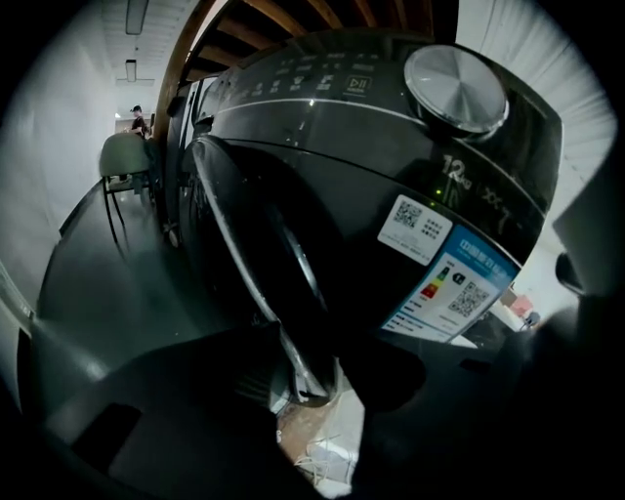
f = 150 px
(1) Tell me the distance from the viewpoint to point (316, 123). Measure in cm.
Solution: Approximately 9.3 cm.
(2) Check: the dark washing machine at (391, 167) nearer than 20 cm to camera? Yes or no?
Solution: Yes.
(3) How much deeper does point (400, 307) sit in the image than point (412, 152) (cm)?
Solution: Approximately 2.6 cm.
(4) Is point (397, 173) farther from the camera than point (340, 183), or is it the other way around?
Solution: Point (340, 183).
(5) How far apart are the dark washing machine at (391, 167) and point (397, 173) in real space, point to point (cm)?
Solution: Approximately 0.6 cm.
(6) What's the camera's distance to point (417, 299) (cm)?
Solution: Approximately 8.7 cm.
(7) Say the depth of point (416, 315). Measure in cm.
Solution: Approximately 9.0 cm.
